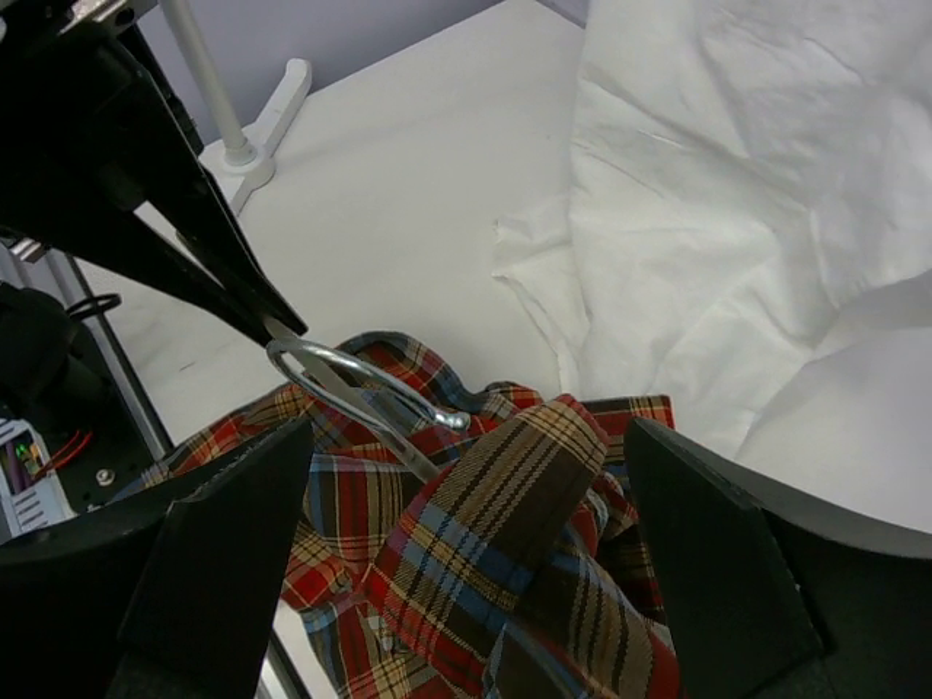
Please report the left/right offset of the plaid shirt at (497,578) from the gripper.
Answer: 1cm to the right
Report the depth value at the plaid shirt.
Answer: Roughly 17cm
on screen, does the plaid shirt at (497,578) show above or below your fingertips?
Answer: Below
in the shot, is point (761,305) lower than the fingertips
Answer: No
